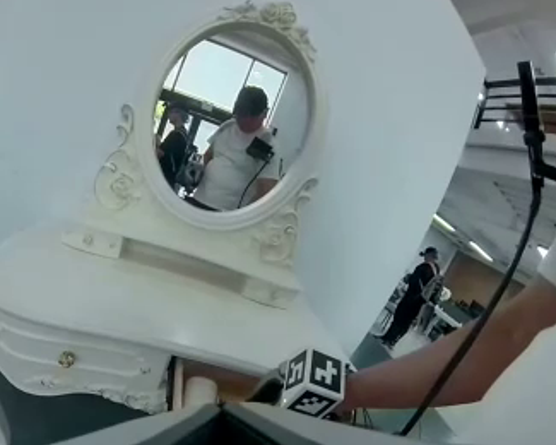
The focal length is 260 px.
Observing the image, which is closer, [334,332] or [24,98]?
[24,98]

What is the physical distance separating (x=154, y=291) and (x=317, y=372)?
0.442 metres

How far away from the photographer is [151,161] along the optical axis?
0.701m

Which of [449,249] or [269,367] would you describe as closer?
[269,367]

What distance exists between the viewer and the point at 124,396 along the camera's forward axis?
0.415m

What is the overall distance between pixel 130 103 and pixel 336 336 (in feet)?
3.879

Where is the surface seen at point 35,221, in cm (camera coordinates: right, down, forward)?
(-76.6, -4.7, 61.3)

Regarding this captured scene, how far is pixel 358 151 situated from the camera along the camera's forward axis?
935mm

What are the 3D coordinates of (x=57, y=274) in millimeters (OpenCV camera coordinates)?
(-485, 95, 432)

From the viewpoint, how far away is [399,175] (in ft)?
3.342

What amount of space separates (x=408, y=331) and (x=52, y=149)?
4.630 meters

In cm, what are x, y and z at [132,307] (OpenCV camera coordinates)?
(-30.4, 17.2, 46.5)

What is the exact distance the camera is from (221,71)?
76.2 cm

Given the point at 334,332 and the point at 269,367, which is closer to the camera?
the point at 269,367

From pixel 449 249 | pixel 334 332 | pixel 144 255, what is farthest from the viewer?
pixel 449 249

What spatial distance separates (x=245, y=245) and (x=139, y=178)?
393mm

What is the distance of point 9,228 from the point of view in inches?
23.07

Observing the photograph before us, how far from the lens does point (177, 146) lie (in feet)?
2.487

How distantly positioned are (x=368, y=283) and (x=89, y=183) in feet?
3.637

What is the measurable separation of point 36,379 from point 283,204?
83.7cm

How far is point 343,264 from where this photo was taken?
102.6cm

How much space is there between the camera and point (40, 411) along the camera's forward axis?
1.842 feet

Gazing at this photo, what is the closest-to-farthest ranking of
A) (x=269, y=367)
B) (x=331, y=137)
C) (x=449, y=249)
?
1. (x=269, y=367)
2. (x=331, y=137)
3. (x=449, y=249)
